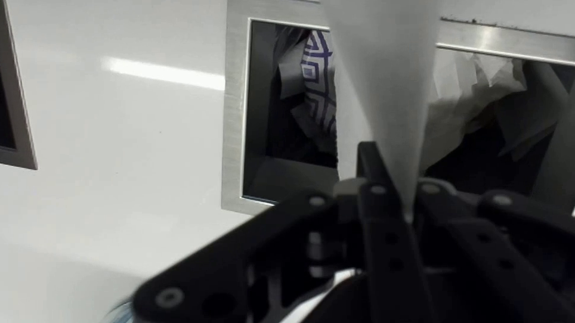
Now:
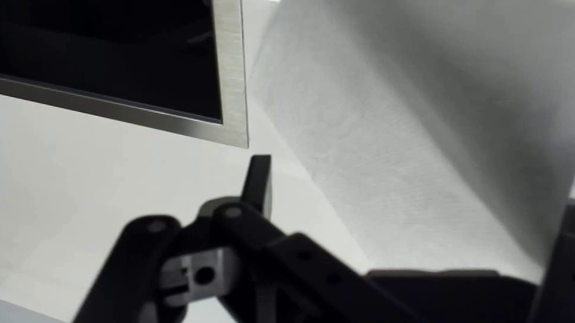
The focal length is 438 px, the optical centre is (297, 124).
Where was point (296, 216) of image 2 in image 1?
[79, 222]
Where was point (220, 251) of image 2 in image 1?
on the gripper
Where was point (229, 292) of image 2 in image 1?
on the gripper
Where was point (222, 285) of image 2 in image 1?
on the gripper
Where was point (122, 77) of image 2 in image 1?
out of view
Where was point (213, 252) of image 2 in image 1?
on the gripper
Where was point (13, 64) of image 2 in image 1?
out of view
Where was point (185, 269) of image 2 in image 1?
on the gripper
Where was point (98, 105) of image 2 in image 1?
out of view
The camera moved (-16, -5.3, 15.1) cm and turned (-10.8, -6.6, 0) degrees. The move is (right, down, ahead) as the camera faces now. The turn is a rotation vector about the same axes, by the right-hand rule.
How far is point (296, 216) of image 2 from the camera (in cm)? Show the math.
Match in image 1: (79, 222)
Lens distortion: small
With the camera's turn undone = (79, 222) rotated by (10.8, 6.6, 0) degrees = (143, 135)
Shift in x = 143 - 296 = -153 px
Pixels from centre = 143 - 297 = -154 px
Depth = (focal length * move right - pixels from centre * move ahead) / shift = (438 * (-16) - (-154) * 15.1) / (-153) = (-7008 - (-2325.4)) / (-153) = -4682.6 / (-153) = 30.6 cm
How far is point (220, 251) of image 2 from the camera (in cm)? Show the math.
Match in image 1: it moves with the camera, so can't triangulate
Depth ≈ 11.0 cm
